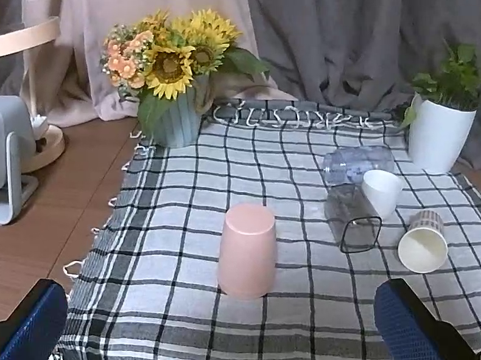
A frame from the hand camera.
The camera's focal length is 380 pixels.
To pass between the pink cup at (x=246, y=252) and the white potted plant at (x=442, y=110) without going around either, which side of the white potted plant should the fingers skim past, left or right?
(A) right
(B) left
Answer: (B) left
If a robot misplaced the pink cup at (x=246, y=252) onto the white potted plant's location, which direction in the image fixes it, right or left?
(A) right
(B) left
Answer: (B) left
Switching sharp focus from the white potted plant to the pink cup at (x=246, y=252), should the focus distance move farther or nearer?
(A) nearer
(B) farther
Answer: (A) nearer
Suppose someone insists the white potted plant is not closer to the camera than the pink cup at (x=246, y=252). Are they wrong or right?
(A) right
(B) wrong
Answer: (A) right
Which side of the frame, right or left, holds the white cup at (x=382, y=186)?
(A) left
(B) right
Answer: (B) right
